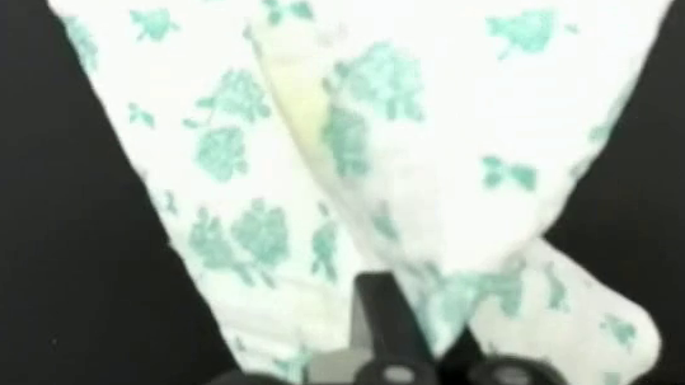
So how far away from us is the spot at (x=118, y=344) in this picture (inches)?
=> ~10.5 in
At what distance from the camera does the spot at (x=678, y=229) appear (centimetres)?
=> ~26.1 cm
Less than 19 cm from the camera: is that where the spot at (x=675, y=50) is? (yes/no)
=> no
